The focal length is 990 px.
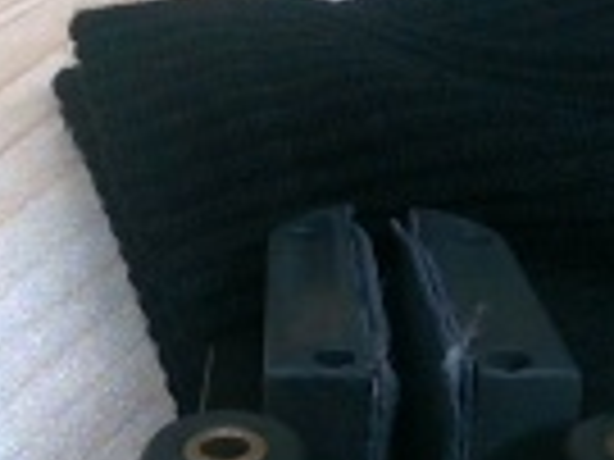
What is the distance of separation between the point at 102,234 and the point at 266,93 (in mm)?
33

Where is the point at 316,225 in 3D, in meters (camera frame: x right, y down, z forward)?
(0.001, 0.000, 0.097)

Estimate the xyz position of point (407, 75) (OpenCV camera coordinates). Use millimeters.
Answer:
(11, -17, 111)

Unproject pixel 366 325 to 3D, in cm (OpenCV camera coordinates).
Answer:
(0.5, 0.8, 8.0)

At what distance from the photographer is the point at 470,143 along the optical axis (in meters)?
0.107

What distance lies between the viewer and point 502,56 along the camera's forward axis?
0.127 meters

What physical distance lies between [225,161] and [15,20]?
0.174 ft

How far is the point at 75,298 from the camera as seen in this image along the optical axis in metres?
0.122

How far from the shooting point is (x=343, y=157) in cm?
10.5

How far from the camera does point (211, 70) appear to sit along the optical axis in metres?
0.107

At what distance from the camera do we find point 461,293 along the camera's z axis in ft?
0.273

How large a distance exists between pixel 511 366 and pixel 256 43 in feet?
0.167

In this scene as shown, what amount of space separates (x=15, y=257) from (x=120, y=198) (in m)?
0.028

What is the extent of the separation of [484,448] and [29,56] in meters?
0.091

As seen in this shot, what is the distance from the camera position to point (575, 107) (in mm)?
123

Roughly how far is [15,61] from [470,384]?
8.8cm

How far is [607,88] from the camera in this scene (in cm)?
12.6

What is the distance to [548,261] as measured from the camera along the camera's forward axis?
109 millimetres
